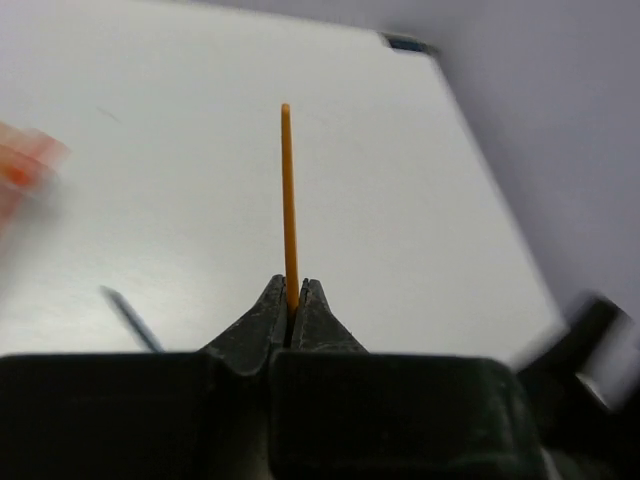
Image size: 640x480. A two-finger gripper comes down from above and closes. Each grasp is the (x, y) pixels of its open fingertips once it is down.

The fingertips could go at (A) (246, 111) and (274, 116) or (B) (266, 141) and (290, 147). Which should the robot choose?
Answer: B

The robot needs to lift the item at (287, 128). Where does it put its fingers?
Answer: [[260, 146], [295, 152]]

